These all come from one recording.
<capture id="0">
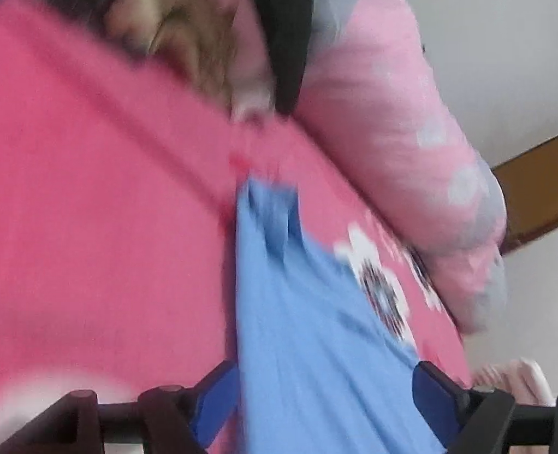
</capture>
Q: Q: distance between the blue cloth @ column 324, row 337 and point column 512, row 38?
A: Approx. 272.1 cm
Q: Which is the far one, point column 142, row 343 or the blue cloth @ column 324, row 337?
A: The blue cloth @ column 324, row 337
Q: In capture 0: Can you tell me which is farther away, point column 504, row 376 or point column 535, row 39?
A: Point column 535, row 39
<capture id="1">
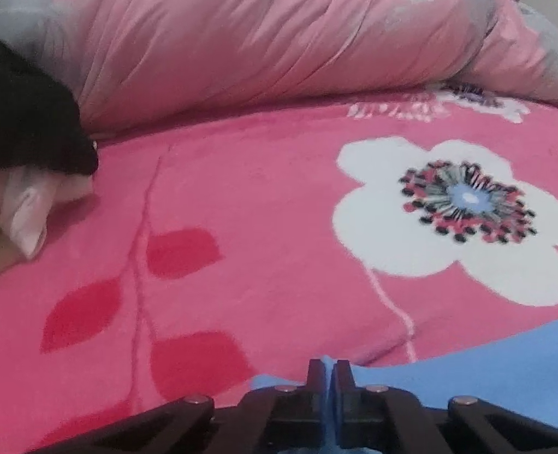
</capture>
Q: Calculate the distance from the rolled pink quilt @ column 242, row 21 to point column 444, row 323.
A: Approx. 32.1 cm
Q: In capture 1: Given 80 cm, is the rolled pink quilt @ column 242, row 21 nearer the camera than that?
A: Yep
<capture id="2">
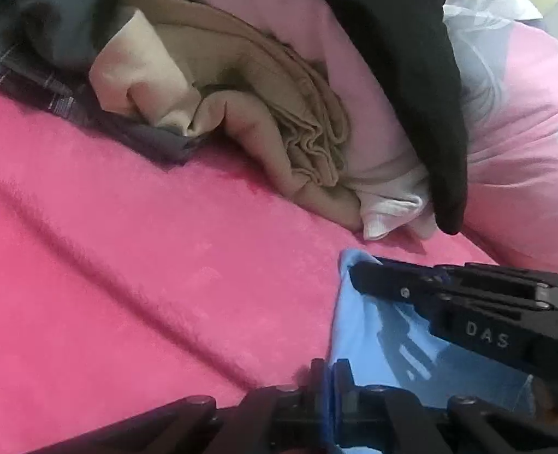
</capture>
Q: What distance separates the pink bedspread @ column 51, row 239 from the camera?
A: Approx. 12.5 cm
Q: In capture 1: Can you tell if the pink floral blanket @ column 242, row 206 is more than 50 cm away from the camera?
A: Nope
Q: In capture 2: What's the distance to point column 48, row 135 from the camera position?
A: Approx. 16.0 cm
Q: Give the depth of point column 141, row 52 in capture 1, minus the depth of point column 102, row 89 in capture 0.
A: 7.0 cm
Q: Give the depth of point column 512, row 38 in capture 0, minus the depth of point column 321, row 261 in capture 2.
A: 194.8 cm
